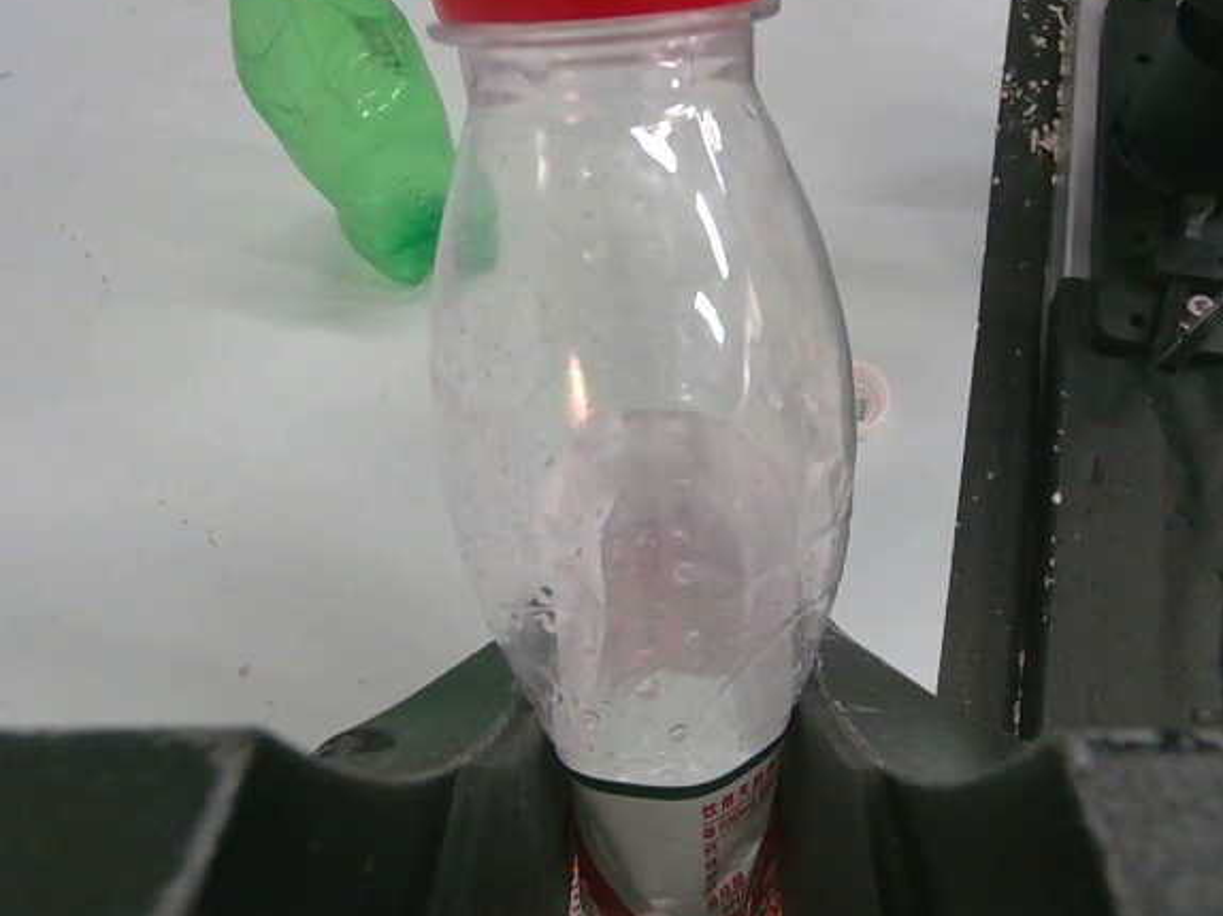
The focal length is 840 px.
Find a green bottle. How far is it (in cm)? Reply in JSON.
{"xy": [333, 73], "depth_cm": 26.8}
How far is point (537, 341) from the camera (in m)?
0.075
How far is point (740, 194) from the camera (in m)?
0.076
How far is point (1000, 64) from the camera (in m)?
0.394
